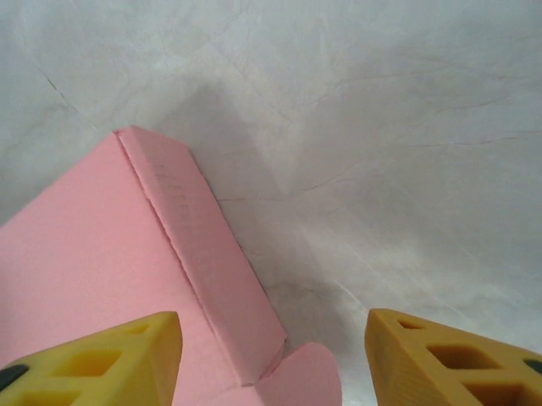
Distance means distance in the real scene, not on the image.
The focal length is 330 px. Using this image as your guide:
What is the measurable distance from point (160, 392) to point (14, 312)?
10.8cm

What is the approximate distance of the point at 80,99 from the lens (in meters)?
0.185

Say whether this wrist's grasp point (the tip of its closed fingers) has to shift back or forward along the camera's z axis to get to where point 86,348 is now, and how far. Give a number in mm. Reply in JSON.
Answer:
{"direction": "back", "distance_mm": 22}

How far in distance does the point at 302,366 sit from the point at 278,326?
0.024 meters

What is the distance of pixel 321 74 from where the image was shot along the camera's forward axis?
5.53 inches

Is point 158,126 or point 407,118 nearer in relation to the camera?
point 407,118

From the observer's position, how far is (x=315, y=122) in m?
0.142

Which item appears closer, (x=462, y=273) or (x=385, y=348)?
(x=385, y=348)

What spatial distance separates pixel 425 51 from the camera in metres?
0.127

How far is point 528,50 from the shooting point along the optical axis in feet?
0.382

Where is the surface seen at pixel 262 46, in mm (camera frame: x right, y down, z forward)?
(-2, -71, 149)

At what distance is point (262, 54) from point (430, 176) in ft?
0.292

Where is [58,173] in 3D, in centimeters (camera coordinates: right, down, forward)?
(-12.1, -1.8, 19.1)

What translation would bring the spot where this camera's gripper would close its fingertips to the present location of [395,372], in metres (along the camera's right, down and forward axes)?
(0.027, 0.002, -0.020)

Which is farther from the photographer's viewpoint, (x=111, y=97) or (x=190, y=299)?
(x=111, y=97)

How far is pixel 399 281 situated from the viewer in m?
0.131

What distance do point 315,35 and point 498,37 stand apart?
0.222ft

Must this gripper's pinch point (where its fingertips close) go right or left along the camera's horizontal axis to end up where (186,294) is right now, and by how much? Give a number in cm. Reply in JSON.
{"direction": "left", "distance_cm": 2.9}

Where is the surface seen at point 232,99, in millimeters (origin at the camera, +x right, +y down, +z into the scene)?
(-16, -49, 154)

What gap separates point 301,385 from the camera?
0.119 m

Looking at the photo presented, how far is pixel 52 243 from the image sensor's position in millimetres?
135

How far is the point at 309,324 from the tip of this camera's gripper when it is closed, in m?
0.055

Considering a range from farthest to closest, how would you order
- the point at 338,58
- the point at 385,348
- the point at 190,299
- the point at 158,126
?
the point at 158,126
the point at 338,58
the point at 190,299
the point at 385,348

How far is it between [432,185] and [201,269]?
0.303 feet

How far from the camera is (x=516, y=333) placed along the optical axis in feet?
0.388

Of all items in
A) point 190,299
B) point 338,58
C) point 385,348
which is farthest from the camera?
point 338,58

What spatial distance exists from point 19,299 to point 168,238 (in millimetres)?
83
